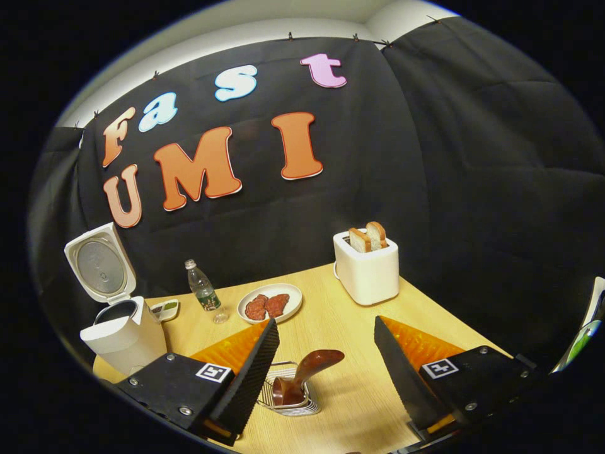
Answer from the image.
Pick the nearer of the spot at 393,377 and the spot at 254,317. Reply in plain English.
Weighing the spot at 393,377 against the spot at 254,317 for camera distance, the nearer is the spot at 393,377.
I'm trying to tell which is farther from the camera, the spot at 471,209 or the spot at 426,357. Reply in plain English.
Checking the spot at 471,209 against the spot at 426,357, the farther from the camera turns out to be the spot at 471,209.
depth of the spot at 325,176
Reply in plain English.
The spot at 325,176 sits 733 millimetres from the camera.
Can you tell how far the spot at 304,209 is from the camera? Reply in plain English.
The distance between the lens and the spot at 304,209 is 753 millimetres.
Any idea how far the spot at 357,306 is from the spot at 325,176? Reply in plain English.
The 3D distance between the spot at 357,306 and the spot at 325,176 comes to 524 millimetres.
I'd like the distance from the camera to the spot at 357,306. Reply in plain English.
The distance between the lens and the spot at 357,306 is 466 millimetres.
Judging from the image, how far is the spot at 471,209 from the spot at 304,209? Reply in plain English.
The actual distance between the spot at 471,209 and the spot at 304,209 is close to 646 millimetres.
